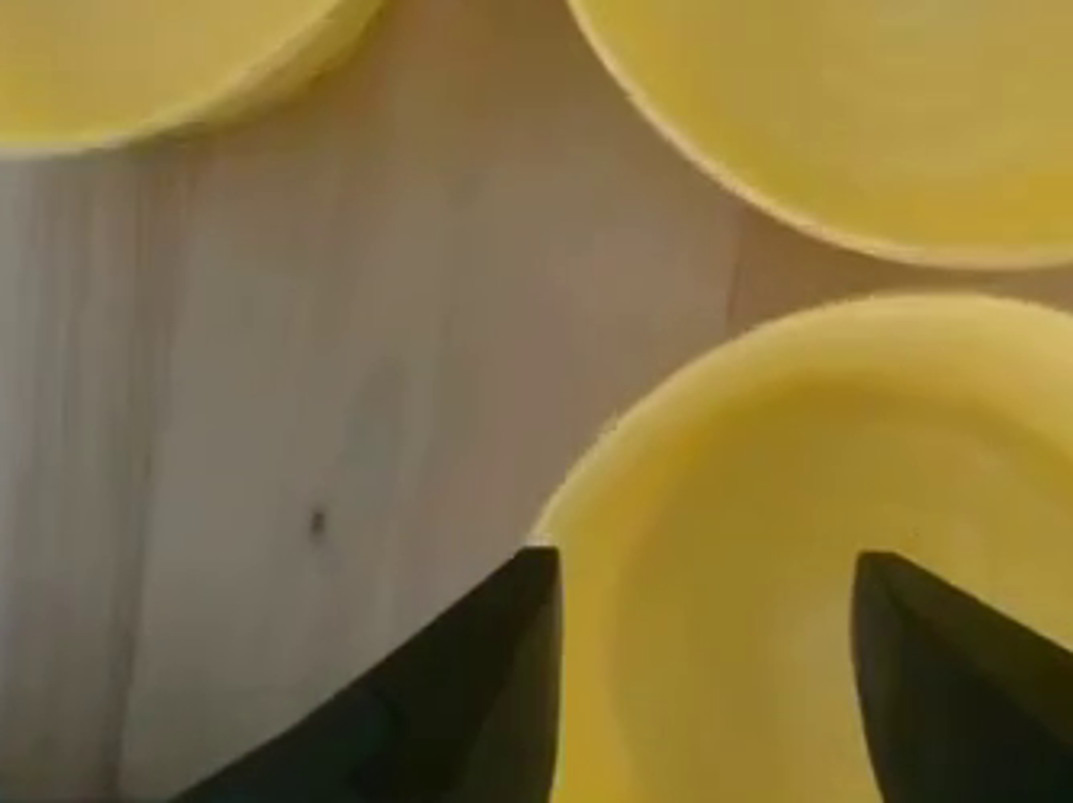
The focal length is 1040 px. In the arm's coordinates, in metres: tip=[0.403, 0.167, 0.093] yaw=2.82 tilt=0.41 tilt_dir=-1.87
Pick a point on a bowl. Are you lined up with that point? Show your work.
Bowl: pixel (949, 428)
Where the gripper would land: (677, 553)
Offset right in the picture ≈ 0.049 m
Offset up in the picture ≈ 0.023 m
Picture right, in the arm's axes = (cos(yaw), sin(yaw)) = (cos(2.82), sin(2.82)) = (-0.949, 0.316)
Picture up, in the arm's axes = (-sin(yaw), cos(yaw)) = (-0.316, -0.949)
Move = offset right · picture right + offset up · picture up = 0.049 · (-0.949, 0.316) + 0.023 · (-0.316, -0.949) = (-0.054, -0.006) m
New position = tip + move = (0.403, 0.167) + (-0.054, -0.006) = (0.349, 0.161) m
Distance to move = √((-0.054)² + (-0.006)²) = 0.054 m
Lined up (within 0.02 m)? 0.054 ≥ 0.02, so no
